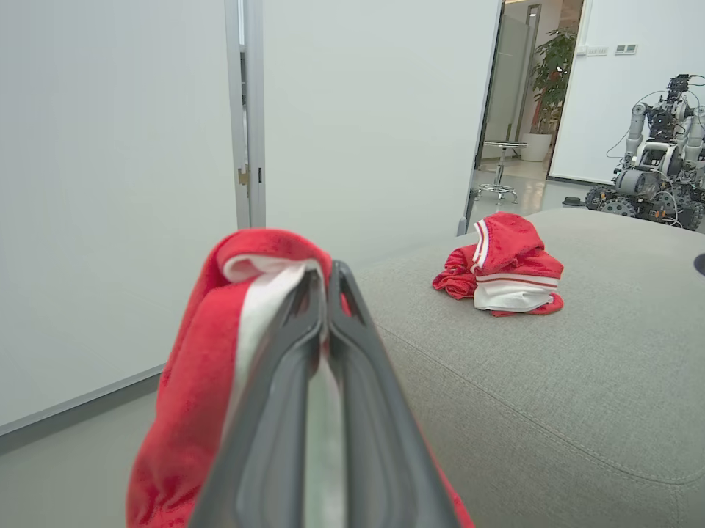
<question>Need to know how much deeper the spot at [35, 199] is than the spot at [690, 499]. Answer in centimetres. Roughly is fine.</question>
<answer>Around 19cm, I think.</answer>
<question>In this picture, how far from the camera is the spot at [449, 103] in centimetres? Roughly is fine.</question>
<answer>Its depth is about 125cm.</answer>
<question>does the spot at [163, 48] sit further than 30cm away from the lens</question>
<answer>yes</answer>
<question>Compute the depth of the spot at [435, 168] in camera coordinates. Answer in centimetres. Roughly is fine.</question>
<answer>Roughly 131cm from the viewpoint.</answer>
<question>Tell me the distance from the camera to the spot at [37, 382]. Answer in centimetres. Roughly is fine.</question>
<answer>Its depth is about 61cm.</answer>
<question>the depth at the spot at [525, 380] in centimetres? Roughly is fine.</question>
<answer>About 43cm.</answer>
